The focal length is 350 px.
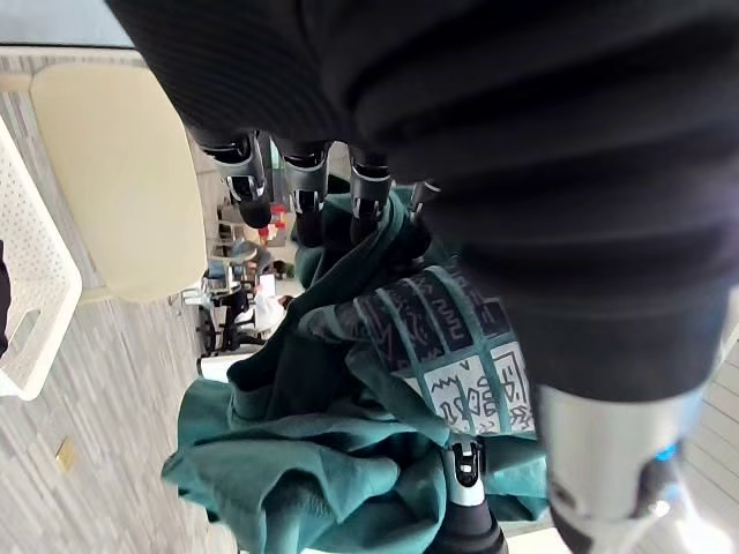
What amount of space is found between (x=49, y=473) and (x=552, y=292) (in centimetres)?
183.2

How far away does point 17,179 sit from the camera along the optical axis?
0.437 m

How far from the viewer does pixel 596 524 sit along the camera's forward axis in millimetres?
96

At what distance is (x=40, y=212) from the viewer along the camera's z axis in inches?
18.50

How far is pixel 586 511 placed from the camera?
3.66 inches

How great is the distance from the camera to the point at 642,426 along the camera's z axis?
72 mm

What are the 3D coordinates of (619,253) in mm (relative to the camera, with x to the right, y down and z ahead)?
(38, -6, 55)

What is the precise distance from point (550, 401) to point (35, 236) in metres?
0.662

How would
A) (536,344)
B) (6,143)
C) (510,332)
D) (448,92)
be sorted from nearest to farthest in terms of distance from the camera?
(448,92) < (536,344) < (510,332) < (6,143)

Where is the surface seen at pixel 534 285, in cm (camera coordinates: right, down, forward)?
(2.9, -0.1, 6.4)

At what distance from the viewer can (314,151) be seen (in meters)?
0.134

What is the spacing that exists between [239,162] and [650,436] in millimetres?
144

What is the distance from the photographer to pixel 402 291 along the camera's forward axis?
0.152m

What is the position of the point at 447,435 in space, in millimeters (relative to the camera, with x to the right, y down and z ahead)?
(31, 64, 152)

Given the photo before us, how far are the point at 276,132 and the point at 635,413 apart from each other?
0.102 meters

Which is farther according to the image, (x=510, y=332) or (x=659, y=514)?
(x=510, y=332)

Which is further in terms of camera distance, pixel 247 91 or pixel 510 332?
pixel 510 332

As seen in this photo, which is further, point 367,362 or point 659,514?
point 367,362

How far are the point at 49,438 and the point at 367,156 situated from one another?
174.8cm

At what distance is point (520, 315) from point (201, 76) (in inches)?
3.26

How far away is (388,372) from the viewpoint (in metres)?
0.150

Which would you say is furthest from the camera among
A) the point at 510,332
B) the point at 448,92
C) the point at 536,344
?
the point at 510,332

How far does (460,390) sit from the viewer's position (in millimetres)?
144
